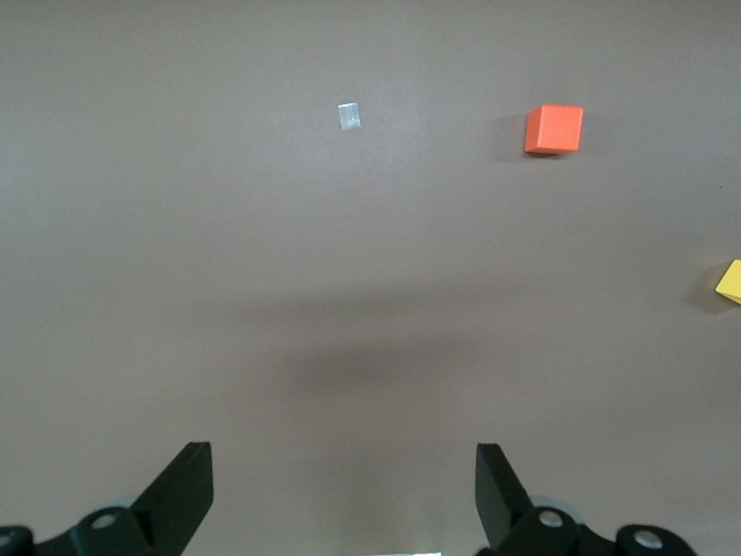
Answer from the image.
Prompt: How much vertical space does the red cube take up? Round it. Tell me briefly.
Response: Its top is 5 centimeters up.

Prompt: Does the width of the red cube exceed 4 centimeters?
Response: yes

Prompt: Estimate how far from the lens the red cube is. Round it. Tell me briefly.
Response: Maybe 52 centimeters.

